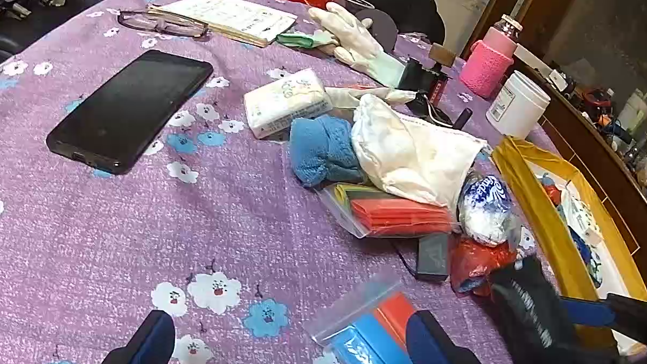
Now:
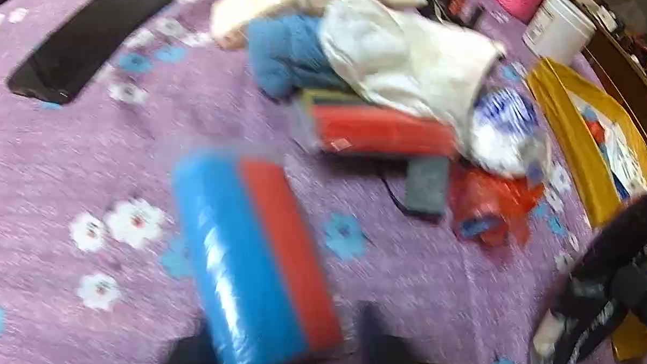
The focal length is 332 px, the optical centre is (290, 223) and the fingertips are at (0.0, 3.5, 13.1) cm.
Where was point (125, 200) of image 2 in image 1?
[202, 272]
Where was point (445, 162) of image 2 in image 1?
[445, 237]
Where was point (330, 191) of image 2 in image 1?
[362, 264]
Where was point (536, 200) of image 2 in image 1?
[514, 261]
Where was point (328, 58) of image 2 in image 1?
[358, 157]
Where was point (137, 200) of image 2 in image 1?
[214, 273]
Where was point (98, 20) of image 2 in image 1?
[139, 95]
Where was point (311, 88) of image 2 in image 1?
[342, 182]
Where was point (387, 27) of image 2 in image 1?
[399, 130]
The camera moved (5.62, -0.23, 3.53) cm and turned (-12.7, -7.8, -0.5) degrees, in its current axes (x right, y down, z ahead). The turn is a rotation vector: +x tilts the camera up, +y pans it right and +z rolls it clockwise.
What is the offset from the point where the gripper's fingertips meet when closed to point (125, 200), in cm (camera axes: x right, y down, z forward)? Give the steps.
In image 1: (202, 272)
Lens distortion: too large to triangulate
Depth ≈ 14.7 cm
Right of the camera ≈ -8.1 cm
Down from the camera ≈ -1.1 cm
Offset = (right, down, depth) - fingertips = (-8.1, -1.1, 14.7) - (0.0, 3.5, 13.1) = (-8.1, -4.6, 1.6) cm
Between the fingers? no
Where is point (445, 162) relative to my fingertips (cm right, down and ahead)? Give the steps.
In image 1: (445, 237)
Lens distortion: large, but it has little effect on this depth
Without the rotation = (445, 237) rotated by (12.7, 7.8, 0.5) degrees = (508, 163)
Disparity in x = 508 - 445 = 63 px
Pixels from centre = 508 - 290 = 218 px
Depth = (focal length × move right - pixels from centre × move ahead) / disparity = (332 × 5.62 - 218 × 3.53) / 63 = (1865.84 - 769.54) / 63 = 1096.3 / 63 = 17.4 cm
Right of the camera ≈ 8.8 cm
Down from the camera ≈ -3.5 cm
Offset = (right, down, depth) - fingertips = (8.8, -3.5, 17.4) - (0.0, 3.5, 13.1) = (8.8, -7.0, 4.3) cm
Between the fingers? no
